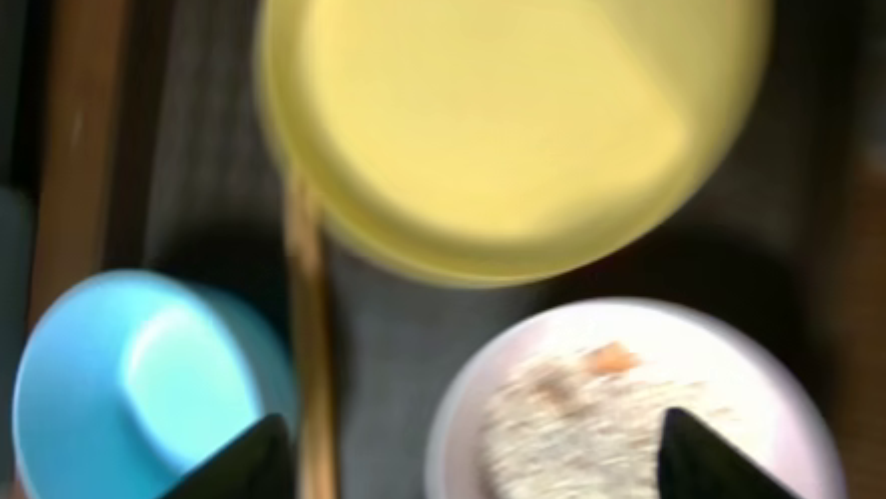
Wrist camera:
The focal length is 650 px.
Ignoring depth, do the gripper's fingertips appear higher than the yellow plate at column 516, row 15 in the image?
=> no
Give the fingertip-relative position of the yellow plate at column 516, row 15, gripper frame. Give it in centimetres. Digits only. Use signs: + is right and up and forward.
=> [1.9, 4.2, 19.2]
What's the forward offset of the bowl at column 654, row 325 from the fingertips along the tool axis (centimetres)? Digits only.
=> 12.2
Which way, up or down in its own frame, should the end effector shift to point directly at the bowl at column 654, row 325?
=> down
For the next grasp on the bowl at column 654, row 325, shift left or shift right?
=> right
